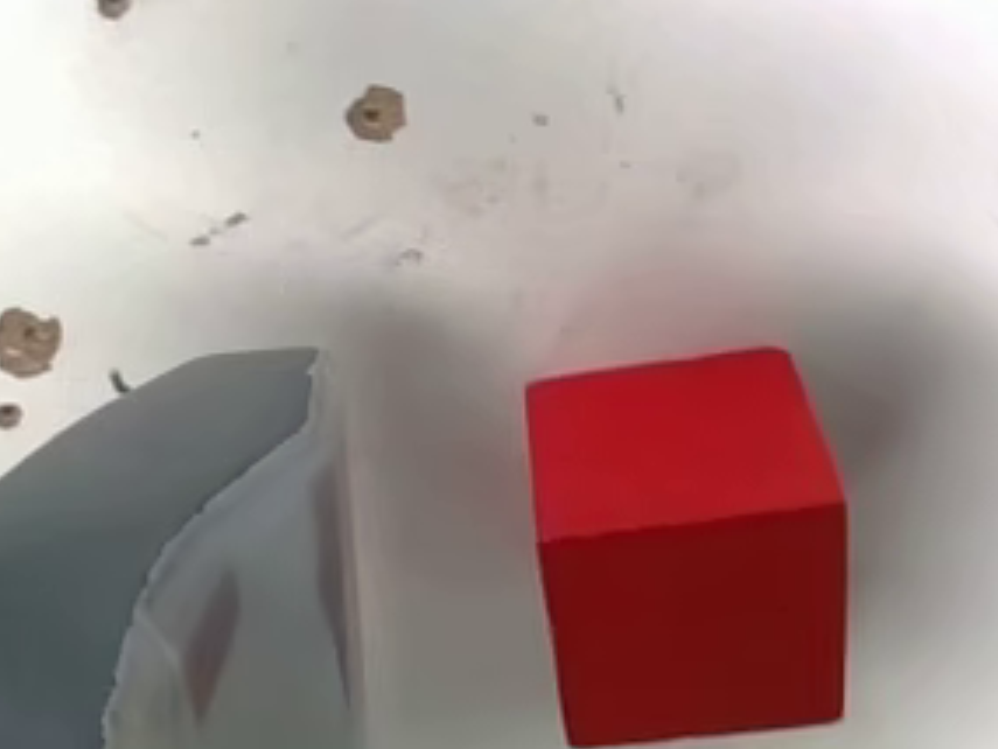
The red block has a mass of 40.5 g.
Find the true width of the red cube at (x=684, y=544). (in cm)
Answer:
3.8
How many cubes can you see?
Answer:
Just one.
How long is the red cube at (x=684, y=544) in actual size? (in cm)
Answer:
5.5
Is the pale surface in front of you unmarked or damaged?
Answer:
The pale surface is damaged, with chips and dark marks on it.
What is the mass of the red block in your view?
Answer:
The red block has a mass of 40.5 g.
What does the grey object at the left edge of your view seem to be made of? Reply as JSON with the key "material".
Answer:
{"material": "plastic"}
